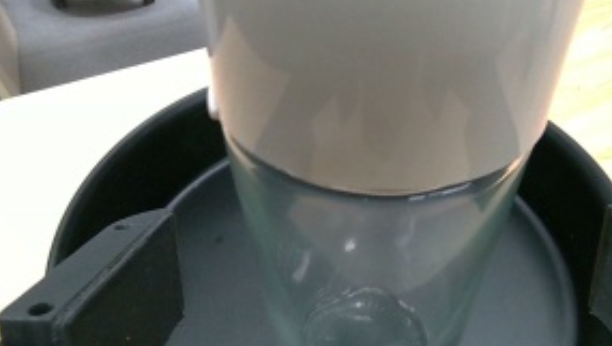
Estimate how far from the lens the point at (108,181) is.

19.2 cm

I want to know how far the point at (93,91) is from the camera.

32.9 cm

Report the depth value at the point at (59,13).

177.9 cm

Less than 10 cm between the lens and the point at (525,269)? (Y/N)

N

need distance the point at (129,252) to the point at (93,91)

28.5 cm

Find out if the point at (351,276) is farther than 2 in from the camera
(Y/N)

Y

